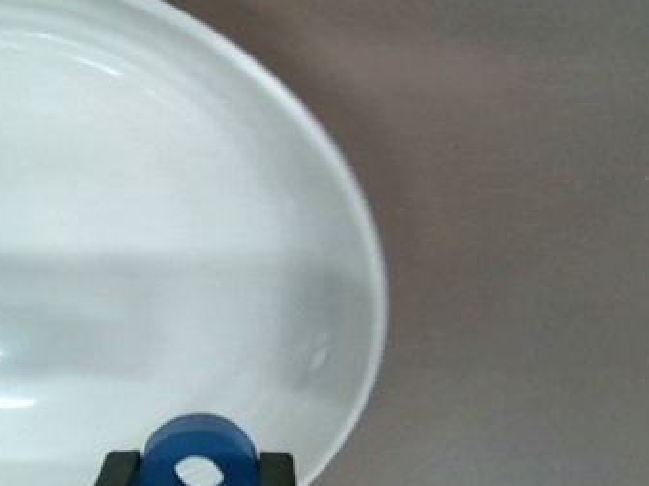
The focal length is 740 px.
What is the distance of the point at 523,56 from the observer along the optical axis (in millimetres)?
194

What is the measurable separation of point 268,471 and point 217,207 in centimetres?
7.6

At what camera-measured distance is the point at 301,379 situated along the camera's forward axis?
0.732 ft

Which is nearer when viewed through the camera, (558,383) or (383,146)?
(383,146)

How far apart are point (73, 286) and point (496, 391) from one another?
14.4 centimetres

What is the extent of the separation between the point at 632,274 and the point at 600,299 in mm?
12

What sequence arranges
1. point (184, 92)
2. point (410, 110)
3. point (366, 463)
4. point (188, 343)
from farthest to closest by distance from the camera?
point (366, 463), point (188, 343), point (410, 110), point (184, 92)

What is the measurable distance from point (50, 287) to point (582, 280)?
160mm

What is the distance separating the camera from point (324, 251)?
200mm

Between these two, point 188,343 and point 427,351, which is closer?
point 188,343

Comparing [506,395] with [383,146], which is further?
[506,395]

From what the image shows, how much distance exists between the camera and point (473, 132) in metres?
0.20

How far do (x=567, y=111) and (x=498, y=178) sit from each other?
0.082 ft

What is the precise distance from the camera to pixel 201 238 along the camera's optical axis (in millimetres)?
201

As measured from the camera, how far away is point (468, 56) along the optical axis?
0.19 metres

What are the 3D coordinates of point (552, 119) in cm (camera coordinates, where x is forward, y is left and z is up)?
(20.5, -6.1, 3.3)

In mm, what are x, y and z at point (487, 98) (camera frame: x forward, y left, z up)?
(199, -42, 38)

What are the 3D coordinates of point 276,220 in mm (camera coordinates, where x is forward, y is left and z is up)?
(199, 13, 6)

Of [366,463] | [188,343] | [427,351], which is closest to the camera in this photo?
[188,343]

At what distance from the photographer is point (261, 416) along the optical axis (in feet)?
0.76

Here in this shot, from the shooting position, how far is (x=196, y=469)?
0.19 meters

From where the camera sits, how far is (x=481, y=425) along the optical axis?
0.865ft

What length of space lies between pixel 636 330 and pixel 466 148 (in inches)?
3.75
